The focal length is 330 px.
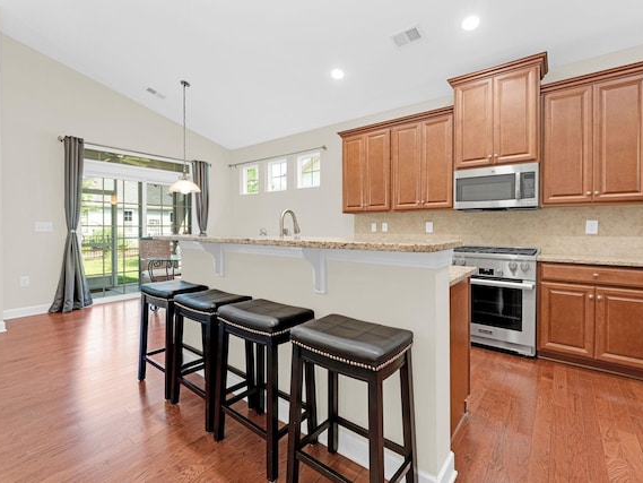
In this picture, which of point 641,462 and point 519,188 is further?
point 519,188

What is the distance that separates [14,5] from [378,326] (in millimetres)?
5331

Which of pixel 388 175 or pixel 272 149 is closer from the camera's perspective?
pixel 388 175

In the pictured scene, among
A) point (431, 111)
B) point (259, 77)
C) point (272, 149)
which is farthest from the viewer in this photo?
point (272, 149)

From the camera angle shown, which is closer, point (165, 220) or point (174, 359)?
point (174, 359)

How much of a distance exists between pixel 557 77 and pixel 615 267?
6.31 ft

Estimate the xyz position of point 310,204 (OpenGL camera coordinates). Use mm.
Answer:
(-178, 600, -5244)

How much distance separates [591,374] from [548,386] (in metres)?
0.50

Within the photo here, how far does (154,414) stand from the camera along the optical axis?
216 cm

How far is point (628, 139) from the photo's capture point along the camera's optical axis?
2587mm

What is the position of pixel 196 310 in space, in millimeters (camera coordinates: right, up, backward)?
(-769, -424, -2019)

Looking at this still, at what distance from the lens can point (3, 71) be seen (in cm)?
423

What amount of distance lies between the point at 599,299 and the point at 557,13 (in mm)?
2345

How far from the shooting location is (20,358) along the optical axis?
3066 mm

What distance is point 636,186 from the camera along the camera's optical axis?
258 centimetres

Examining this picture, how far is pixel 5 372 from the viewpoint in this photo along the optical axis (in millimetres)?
2765

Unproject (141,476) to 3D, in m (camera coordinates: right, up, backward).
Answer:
(-0.88, -1.16, -1.62)

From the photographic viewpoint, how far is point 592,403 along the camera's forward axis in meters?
2.17

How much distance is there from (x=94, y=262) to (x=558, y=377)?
6.09 metres

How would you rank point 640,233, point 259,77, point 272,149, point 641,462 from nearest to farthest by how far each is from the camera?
point 641,462
point 640,233
point 259,77
point 272,149

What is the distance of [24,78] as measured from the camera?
14.4 ft

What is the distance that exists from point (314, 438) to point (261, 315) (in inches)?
26.1

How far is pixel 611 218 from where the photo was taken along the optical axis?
2.93 m
